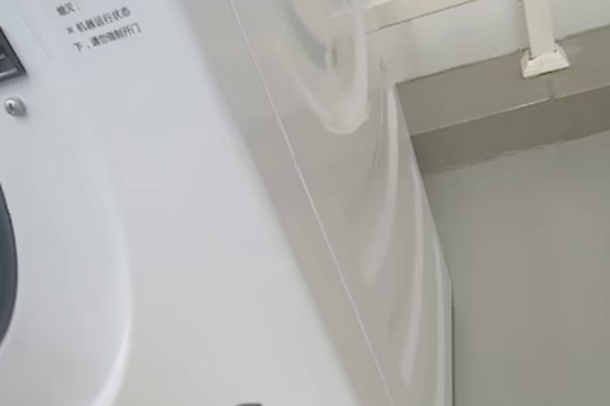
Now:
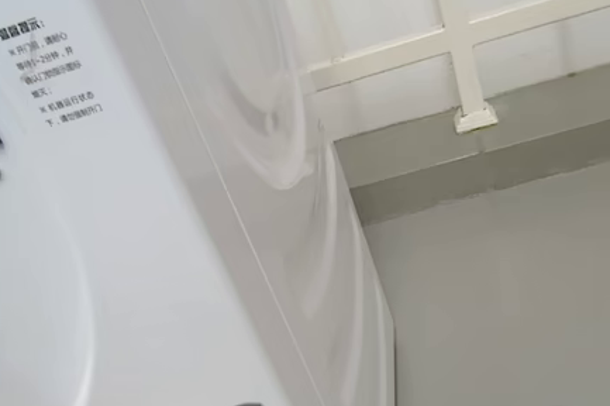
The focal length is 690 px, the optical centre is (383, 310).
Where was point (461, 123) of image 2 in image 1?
[528, 66]
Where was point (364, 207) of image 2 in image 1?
[424, 157]
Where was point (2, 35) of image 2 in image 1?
out of view
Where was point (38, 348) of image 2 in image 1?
[72, 309]
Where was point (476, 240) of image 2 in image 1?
[541, 196]
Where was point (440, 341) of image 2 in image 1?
[501, 306]
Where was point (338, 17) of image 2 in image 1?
out of view
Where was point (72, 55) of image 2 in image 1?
out of view
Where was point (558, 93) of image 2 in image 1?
out of view
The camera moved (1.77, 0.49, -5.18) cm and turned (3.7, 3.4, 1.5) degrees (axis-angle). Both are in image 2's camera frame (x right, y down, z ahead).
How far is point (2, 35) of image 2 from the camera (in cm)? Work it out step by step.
Match in image 1: out of view, so can't triangulate
Estimated depth ~ 29.0 cm
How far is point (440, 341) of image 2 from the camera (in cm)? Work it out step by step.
Match in image 1: (501, 306)
Lens distortion: small
With the camera's turn undone = (501, 306) rotated by (-3.7, -3.4, -1.5) degrees = (460, 348)
Disparity in x = 460 - 440 = 20 px
Pixels from centre = 460 - 383 = 77 px
Depth = (focal length * move right - pixels from centre * move ahead) / disparity = (690 * 1.77 - 77 * (-5.18)) / 20 = (1221.3 - (-398.86)) / 20 = 1620.16 / 20 = 81.0 cm
